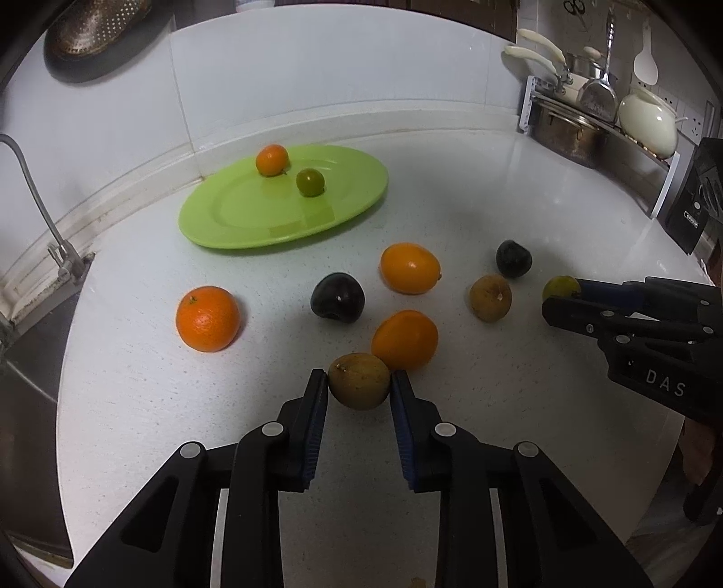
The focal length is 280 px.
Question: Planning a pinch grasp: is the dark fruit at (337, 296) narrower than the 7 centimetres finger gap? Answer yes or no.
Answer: Yes.

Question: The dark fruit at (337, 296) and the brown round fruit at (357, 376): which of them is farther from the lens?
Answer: dark fruit

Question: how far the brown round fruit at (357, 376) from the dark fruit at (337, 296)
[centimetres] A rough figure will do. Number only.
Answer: 5

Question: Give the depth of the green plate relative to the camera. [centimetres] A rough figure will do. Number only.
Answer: 25

